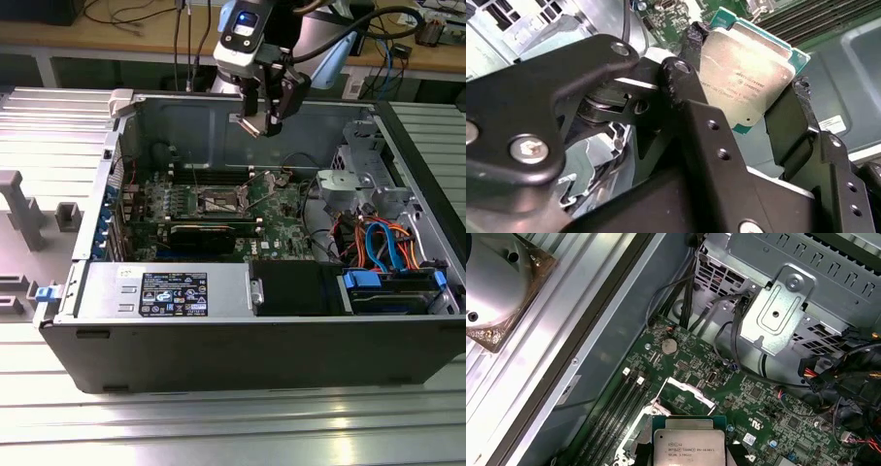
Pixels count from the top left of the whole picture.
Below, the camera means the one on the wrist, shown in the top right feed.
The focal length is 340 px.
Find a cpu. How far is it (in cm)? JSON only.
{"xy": [745, 77], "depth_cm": 14.7}
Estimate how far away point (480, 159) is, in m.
0.056
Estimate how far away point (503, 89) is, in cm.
7.2
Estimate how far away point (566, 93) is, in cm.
8.1
